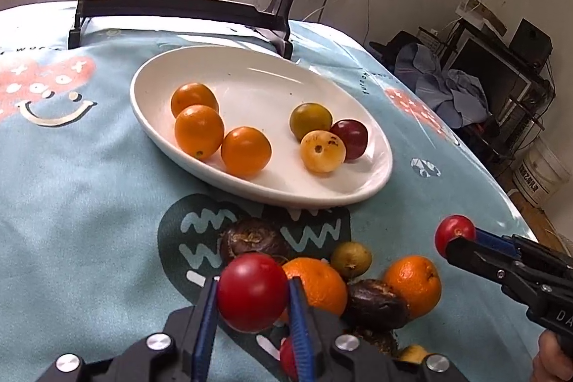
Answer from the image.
the white plate distance to camera (mm) = 232
the cherry tomato est. width (mm) = 27
